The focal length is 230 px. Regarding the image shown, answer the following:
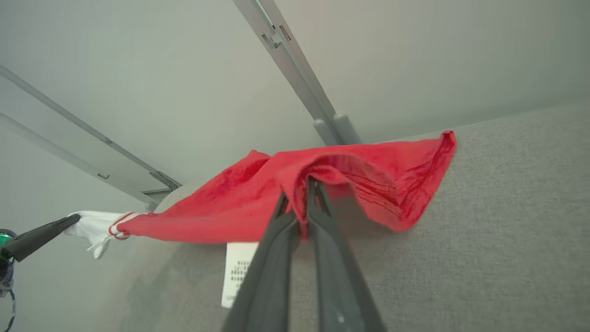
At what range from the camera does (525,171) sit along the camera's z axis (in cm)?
22.2

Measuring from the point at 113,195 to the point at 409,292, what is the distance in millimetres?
1096

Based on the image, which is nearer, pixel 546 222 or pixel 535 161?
pixel 546 222

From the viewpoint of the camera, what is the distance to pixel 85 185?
2.752 ft

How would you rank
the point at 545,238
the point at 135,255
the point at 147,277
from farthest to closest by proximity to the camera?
the point at 135,255, the point at 147,277, the point at 545,238

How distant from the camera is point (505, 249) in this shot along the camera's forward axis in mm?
189

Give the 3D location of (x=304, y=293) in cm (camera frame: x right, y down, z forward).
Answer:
(0.9, 13.2, 23.2)

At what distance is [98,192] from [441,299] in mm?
1124

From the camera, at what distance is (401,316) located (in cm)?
19.5

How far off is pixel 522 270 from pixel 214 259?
0.365m

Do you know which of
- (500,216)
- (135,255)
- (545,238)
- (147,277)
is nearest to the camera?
(545,238)

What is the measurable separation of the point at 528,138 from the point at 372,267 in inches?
8.95

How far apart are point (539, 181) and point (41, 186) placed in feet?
4.008

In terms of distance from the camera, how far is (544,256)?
0.565ft

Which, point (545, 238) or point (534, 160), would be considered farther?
point (534, 160)

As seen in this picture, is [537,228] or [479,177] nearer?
[537,228]

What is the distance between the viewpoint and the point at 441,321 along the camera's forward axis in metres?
0.180

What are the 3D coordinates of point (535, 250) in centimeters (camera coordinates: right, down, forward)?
(19.7, 7.1, 17.8)

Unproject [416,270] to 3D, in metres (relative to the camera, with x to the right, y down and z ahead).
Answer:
(0.114, 0.099, 0.212)

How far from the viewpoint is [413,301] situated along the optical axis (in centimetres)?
19.8

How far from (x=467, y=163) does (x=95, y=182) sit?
1.156 m

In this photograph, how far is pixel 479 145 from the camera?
27.0cm

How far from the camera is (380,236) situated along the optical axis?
9.85 inches
